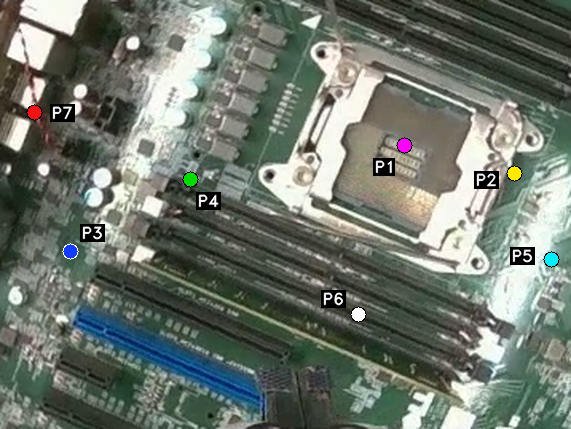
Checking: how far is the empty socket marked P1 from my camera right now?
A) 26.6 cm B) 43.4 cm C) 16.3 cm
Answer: A
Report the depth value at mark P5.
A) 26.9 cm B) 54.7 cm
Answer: A
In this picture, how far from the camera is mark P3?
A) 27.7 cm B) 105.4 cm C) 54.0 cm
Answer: A
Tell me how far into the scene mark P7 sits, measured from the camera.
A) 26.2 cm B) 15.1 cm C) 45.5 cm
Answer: A
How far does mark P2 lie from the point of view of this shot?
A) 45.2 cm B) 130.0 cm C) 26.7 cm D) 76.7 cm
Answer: C
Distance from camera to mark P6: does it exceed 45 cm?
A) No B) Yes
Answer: A
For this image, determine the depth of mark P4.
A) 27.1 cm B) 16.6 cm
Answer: A
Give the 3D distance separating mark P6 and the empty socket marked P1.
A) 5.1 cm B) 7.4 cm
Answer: B
